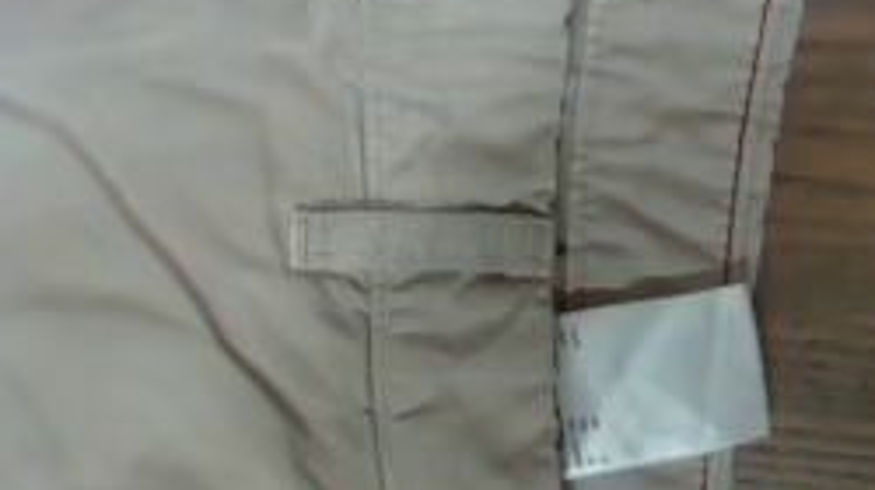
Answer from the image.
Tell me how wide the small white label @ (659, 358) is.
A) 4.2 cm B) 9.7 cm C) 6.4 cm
A
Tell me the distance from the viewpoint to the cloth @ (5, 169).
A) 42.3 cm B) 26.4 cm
B
